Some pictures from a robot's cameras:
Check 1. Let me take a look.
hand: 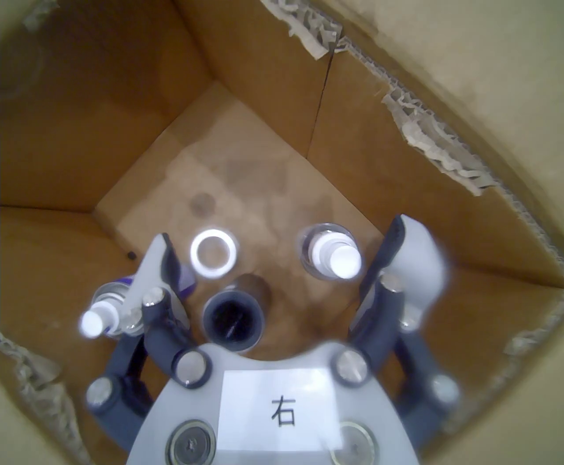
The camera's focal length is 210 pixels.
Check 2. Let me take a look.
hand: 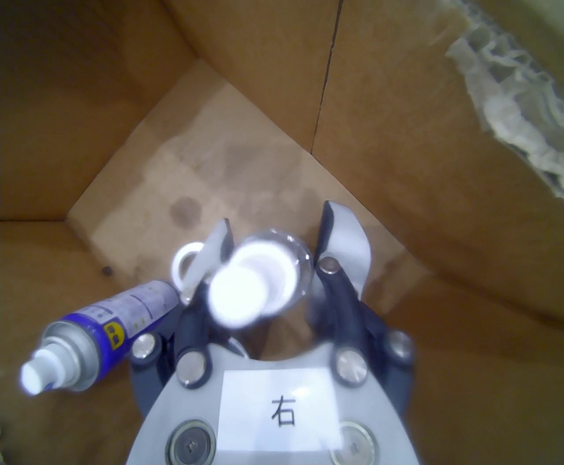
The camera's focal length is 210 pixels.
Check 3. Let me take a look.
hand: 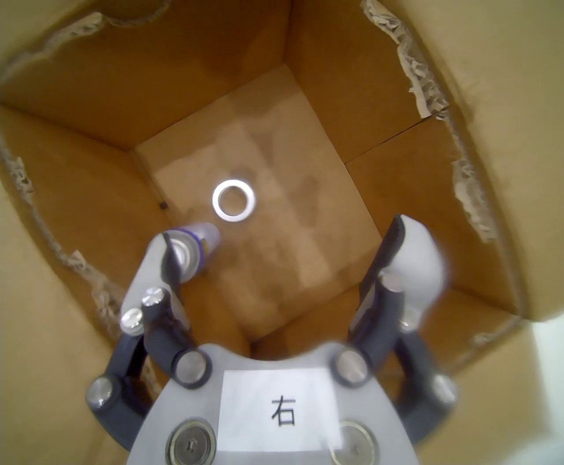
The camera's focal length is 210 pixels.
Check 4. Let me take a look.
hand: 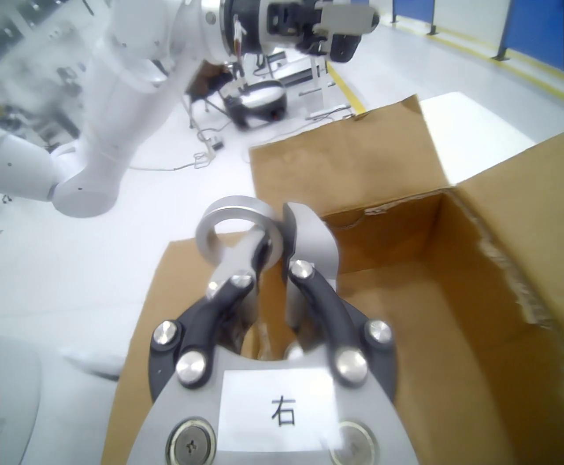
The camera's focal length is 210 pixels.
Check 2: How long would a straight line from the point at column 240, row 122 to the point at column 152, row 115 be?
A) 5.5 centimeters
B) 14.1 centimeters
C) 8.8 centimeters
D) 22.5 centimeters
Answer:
C
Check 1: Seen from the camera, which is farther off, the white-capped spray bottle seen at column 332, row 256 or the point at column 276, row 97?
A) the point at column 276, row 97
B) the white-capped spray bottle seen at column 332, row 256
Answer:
A
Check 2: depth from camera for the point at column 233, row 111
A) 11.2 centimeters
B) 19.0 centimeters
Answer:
B
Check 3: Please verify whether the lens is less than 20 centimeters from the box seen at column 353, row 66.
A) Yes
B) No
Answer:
A
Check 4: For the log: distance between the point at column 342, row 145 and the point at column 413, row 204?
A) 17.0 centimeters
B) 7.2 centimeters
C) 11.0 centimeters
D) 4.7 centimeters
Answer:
C
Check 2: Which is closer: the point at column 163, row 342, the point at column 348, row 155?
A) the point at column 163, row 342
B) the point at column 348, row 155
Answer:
A
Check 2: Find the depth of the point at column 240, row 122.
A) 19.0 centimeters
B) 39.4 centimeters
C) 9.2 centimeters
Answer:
A
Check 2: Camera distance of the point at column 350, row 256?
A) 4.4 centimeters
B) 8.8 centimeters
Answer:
B
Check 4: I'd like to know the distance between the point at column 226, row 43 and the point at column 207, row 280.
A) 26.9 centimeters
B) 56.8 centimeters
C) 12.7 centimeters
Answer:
A
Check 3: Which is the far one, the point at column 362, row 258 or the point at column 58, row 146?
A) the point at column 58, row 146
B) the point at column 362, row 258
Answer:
B
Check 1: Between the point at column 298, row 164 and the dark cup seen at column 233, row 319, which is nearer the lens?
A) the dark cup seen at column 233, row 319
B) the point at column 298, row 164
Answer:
A
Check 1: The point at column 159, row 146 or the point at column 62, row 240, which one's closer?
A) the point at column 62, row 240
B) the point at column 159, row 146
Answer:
A
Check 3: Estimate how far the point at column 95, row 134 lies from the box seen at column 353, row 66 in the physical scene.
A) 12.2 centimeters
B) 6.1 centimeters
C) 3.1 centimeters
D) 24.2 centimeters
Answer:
D
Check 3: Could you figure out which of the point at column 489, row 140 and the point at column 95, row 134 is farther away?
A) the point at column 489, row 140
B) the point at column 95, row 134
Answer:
B
